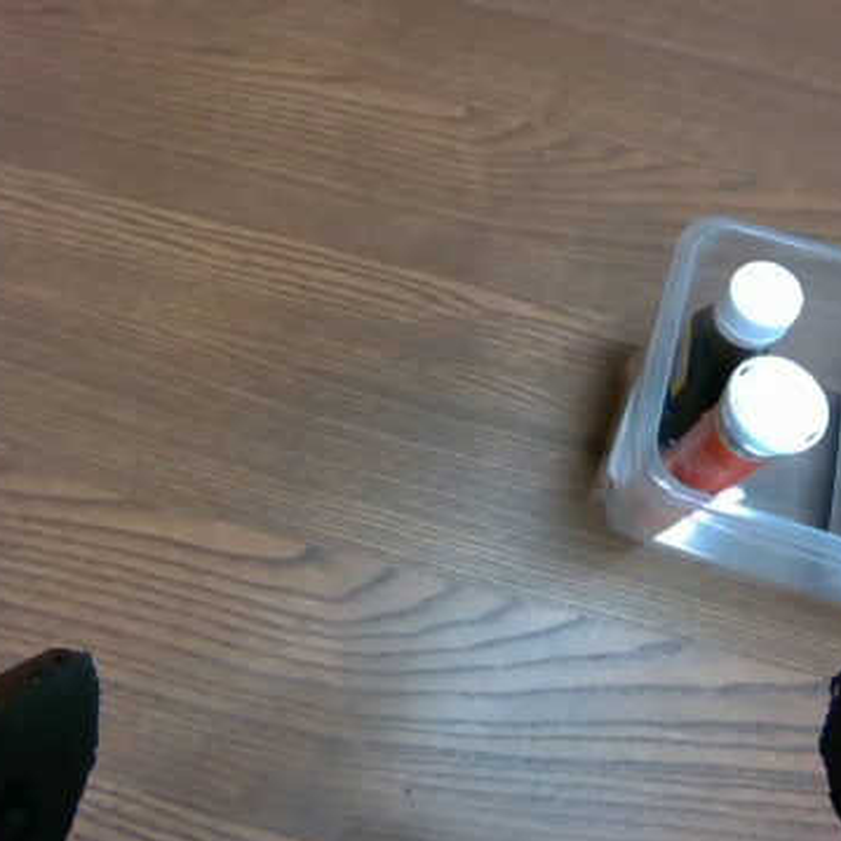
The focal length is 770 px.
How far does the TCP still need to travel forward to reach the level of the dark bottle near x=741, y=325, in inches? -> around 8.5 inches
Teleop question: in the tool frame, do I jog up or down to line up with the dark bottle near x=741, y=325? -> down
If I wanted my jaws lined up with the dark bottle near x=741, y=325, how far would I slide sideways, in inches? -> right: 4.4 inches
